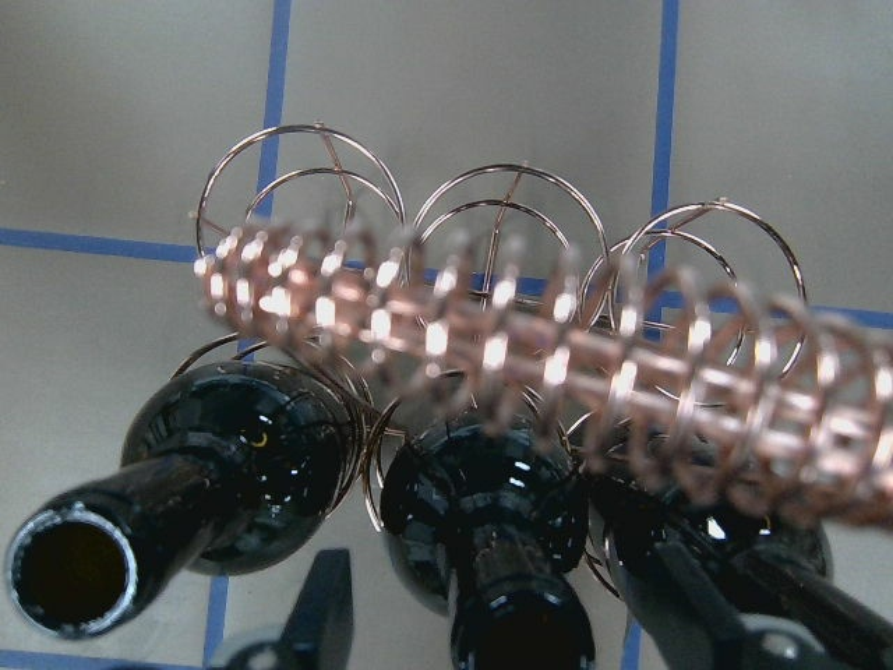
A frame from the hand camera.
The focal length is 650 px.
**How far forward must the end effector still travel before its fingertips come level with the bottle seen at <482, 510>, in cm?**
2.6 centimetres

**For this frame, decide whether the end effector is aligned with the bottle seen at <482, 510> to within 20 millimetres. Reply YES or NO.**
YES

